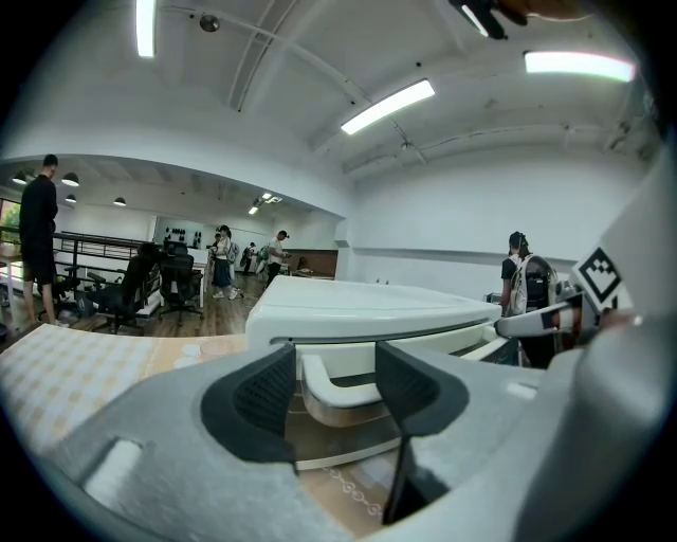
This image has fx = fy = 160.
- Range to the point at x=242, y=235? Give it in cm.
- About 473.8 centimeters from the camera.
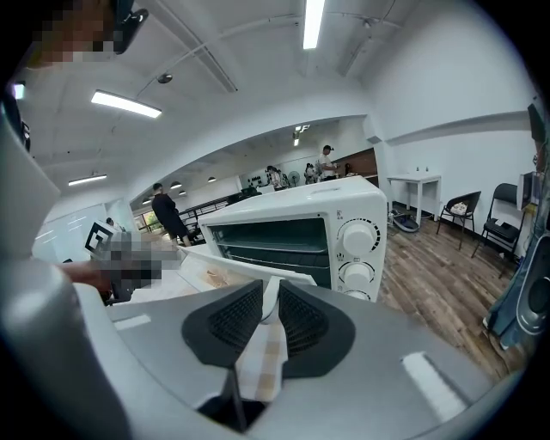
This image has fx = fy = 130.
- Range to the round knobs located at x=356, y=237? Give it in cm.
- About 13.5 centimeters from the camera.
